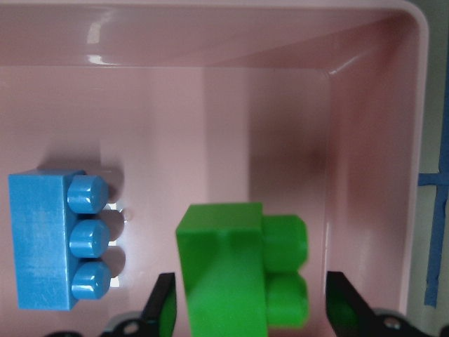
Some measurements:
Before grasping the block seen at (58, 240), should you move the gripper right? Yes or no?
no
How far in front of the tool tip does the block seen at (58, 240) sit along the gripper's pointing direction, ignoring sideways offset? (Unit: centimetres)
That'd be 5.8 centimetres.
